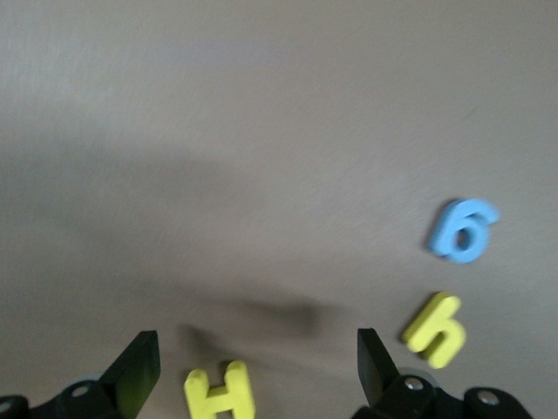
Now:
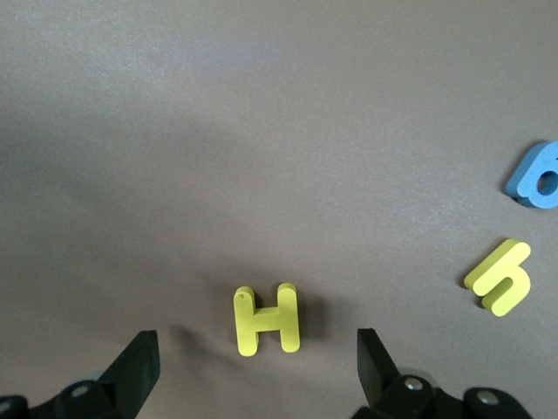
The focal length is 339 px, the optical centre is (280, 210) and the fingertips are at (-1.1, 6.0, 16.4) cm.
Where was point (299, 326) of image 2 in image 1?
[253, 401]
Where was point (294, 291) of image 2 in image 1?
[243, 370]
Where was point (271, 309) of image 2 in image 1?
[222, 390]
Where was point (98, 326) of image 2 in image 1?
out of view
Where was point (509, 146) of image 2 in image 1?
[425, 206]
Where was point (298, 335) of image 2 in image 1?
[251, 413]
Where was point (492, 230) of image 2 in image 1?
[421, 285]
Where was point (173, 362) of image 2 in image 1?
out of view
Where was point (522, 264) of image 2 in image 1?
[454, 316]
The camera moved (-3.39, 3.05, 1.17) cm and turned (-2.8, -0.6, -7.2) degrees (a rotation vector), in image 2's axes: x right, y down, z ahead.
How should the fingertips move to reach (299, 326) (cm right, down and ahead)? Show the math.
Same point in image 1: (253, 401)
Lens distortion: small
Corrected for the turn = (253, 401) rotated by (2.8, 0.6, 7.2) degrees = (235, 375)
Shift in x = 235 - 299 = -64 px
Pixels from centre = 235 - 280 = -45 px
Depth = (focal length * move right - pixels from centre * move ahead) / shift = (339 * (-3.39) - (-45) * 1.17) / (-64) = (-1149.21 - (-52.65)) / (-64) = -1096.56 / (-64) = 17.1 cm
Right of the camera = (x - centre x) * depth / focal length = (299 - 280) * 17.1 / 339 = 1.0 cm
Down from the camera = (y - centre y) * depth / focal length = (326 - 210) * 17.1 / 339 = 5.9 cm
Offset = (right, down, depth) - fingertips = (1.0, 5.9, 17.1) - (-1.1, 6.0, 16.4) = (2.1, -0.1, 0.7) cm
Is that point where the fingertips would close? maybe
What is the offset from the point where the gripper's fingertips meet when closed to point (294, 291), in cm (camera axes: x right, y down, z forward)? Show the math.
Same point in image 1: (243, 370)
Lens distortion: small
Corrected for the turn = (243, 370) rotated by (2.8, 0.6, 7.2) degrees = (229, 345)
Shift in x = 229 - 294 = -65 px
Pixels from centre = 229 - 280 = -51 px
Depth = (focal length * move right - pixels from centre * move ahead) / shift = (339 * (-3.39) - (-51) * 1.17) / (-65) = (-1149.21 - (-59.67)) / (-65) = -1089.54 / (-65) = 16.8 cm
Right of the camera = (x - centre x) * depth / focal length = (294 - 280) * 16.8 / 339 = 0.7 cm
Down from the camera = (y - centre y) * depth / focal length = (291 - 210) * 16.8 / 339 = 4.0 cm
Offset = (right, down, depth) - fingertips = (0.7, 4.0, 16.8) - (-1.1, 6.0, 16.4) = (1.8, -2.0, 0.4) cm
Is that point where the fingertips would close? no
